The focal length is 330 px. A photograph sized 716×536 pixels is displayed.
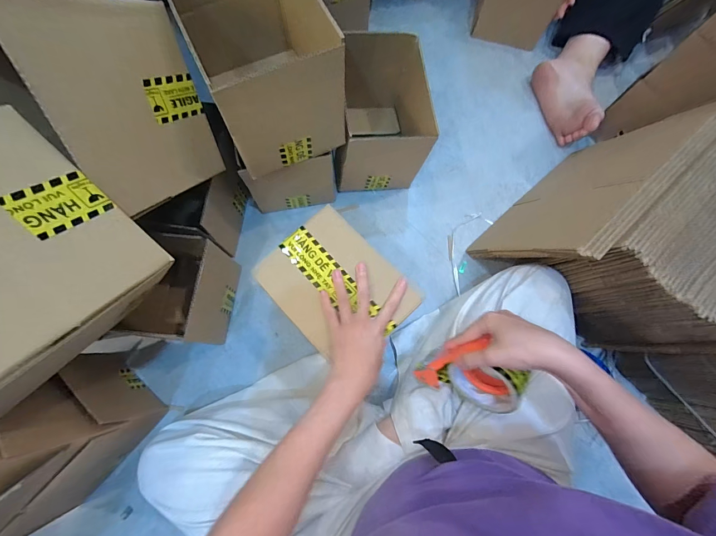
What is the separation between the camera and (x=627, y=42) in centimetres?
73.4

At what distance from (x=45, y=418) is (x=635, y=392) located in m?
0.903

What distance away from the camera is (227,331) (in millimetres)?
605

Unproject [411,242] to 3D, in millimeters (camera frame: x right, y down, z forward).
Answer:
(108, -53, 669)

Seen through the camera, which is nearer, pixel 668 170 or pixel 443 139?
pixel 668 170

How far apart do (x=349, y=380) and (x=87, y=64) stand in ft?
1.381

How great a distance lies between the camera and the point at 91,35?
0.316 meters

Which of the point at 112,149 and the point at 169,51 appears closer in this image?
the point at 112,149

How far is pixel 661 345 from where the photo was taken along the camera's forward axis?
485mm

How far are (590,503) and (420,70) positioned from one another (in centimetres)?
60.0

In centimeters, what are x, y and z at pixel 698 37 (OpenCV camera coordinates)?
(52.0, -35.2, 50.1)

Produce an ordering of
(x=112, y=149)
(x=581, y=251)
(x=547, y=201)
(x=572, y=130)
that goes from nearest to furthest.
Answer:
(x=112, y=149)
(x=581, y=251)
(x=547, y=201)
(x=572, y=130)

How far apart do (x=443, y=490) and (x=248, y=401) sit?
340mm

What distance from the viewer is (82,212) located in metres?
0.304

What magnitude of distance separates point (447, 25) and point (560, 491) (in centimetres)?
92.9

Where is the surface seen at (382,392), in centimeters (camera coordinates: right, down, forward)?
(4.3, 22.2, 58.4)

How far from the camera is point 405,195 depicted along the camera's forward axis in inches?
27.24

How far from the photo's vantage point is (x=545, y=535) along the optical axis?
9.44 inches

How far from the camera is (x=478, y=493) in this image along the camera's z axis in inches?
12.30

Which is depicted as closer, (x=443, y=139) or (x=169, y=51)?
(x=169, y=51)

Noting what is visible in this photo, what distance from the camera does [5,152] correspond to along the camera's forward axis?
0.281 meters

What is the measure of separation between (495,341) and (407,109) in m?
0.471

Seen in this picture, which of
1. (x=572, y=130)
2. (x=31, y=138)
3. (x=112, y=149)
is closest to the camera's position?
(x=31, y=138)
